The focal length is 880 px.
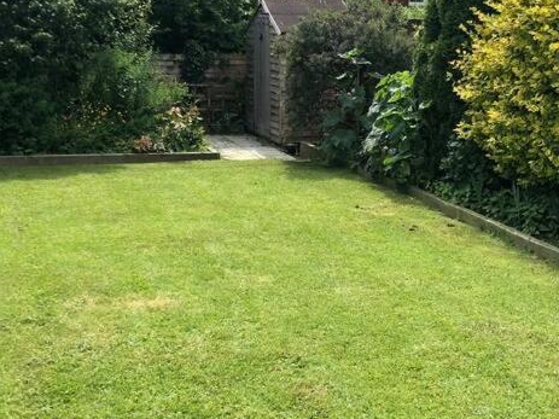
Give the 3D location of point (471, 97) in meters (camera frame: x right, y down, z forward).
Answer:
(2.10, -1.23, 9.69)

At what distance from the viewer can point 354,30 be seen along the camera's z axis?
44.6 feet

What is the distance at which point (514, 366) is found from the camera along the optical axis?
5.45m

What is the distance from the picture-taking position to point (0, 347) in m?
5.62

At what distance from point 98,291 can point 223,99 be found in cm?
1141

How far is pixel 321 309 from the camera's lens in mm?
6462

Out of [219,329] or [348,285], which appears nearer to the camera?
[219,329]

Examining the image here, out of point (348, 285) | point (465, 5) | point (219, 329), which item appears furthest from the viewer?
point (465, 5)

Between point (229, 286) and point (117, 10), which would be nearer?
point (229, 286)

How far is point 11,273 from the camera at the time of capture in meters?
7.29

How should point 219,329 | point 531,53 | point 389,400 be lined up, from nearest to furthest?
point 389,400 → point 219,329 → point 531,53

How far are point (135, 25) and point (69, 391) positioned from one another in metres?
11.1

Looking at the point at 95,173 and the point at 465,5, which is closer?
the point at 465,5

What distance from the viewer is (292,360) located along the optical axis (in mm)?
5467

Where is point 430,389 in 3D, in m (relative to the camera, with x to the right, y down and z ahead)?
(0.87, 1.04, 5.08)

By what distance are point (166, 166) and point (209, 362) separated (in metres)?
8.22

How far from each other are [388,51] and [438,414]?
30.7 ft

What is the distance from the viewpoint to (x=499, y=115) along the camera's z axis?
30.1ft

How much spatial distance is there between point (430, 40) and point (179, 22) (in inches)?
322

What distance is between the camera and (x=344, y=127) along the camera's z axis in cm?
1372

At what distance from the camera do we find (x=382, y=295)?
6844 millimetres

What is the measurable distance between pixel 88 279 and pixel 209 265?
1076 mm

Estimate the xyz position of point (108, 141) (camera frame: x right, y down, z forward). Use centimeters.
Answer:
(-274, -108, 1404)
